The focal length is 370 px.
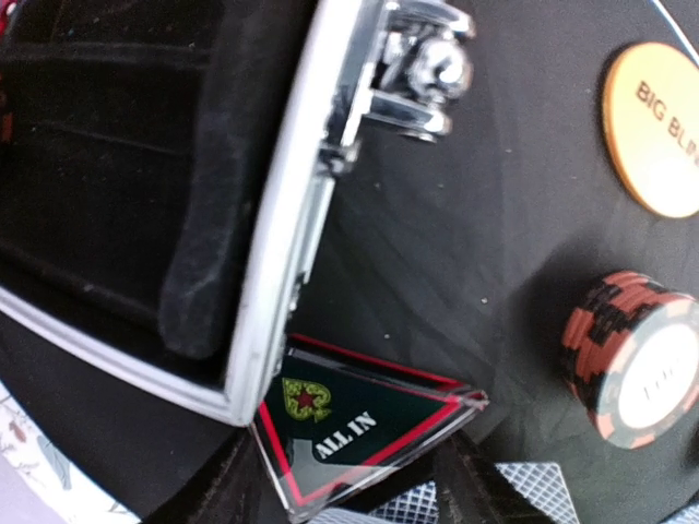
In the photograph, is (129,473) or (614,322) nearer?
(614,322)

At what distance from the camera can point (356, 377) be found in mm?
79

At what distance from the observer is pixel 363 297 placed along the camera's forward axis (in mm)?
85

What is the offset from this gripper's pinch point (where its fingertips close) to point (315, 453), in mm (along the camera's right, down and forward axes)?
(-7, -7, -17)

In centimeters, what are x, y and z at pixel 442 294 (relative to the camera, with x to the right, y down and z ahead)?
(2.2, 0.9, 8.4)

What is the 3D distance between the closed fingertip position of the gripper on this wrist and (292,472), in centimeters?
2.2

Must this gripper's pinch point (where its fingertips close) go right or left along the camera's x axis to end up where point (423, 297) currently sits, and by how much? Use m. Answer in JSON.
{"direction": "right", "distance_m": 0.017}

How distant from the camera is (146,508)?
103mm

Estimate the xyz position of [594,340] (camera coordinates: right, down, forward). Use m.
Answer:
(0.059, 0.019, 0.073)

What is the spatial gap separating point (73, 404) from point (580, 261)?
158mm

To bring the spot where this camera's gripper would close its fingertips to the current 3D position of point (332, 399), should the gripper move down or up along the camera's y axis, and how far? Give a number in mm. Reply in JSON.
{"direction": "up", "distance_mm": 21}

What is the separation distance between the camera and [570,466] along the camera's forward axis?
3.67 inches

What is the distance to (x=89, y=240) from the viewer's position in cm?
6.3

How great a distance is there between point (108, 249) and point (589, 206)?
108 millimetres

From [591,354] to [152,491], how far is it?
142mm

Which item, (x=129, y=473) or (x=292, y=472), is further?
(x=129, y=473)

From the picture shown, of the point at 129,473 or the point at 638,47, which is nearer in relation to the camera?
the point at 638,47

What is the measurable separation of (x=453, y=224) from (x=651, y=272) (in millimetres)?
62

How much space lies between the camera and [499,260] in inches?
3.22

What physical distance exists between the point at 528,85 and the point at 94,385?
146 mm

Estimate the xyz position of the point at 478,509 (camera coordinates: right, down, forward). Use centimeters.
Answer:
(2.6, 4.9, 5.8)

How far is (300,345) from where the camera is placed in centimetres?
8.4

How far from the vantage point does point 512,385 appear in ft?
0.29

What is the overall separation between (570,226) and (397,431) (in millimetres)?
63

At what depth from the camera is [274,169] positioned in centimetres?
4.2
